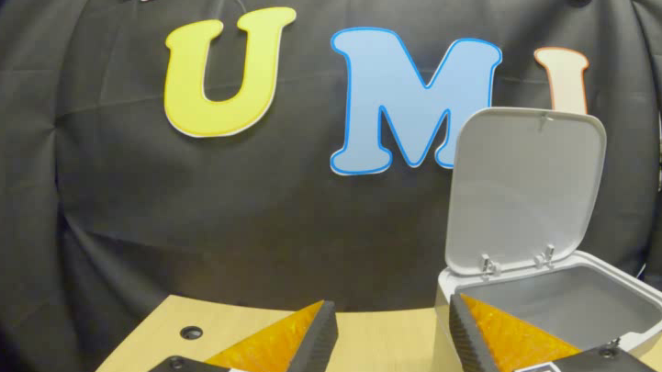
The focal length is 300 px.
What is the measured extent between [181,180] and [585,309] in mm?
824

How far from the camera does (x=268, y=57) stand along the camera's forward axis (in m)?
0.606

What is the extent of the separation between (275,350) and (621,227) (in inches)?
40.63

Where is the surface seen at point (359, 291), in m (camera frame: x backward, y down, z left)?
(-0.667, 0.290, -0.060)

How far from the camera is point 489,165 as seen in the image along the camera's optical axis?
0.275m

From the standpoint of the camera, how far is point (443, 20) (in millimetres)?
568

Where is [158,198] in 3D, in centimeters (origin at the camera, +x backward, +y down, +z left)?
(-66.0, 4.2, 44.5)

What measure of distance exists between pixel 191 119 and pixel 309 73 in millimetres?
307

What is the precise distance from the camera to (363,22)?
58.3 centimetres

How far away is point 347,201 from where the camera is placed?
636 mm

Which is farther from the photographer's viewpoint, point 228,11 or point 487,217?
point 228,11

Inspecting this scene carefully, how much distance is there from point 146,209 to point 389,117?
2.184 feet

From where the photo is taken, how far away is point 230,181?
0.643 metres

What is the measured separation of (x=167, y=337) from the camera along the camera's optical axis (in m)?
0.528

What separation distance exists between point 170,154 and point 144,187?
0.132 m

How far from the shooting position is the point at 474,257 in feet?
1.008

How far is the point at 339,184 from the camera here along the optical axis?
631 millimetres

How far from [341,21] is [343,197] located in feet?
1.521

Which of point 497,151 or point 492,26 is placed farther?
point 492,26

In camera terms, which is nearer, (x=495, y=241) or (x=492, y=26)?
(x=495, y=241)

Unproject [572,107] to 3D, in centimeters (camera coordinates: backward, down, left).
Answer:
(-57.0, -23.9, -64.4)
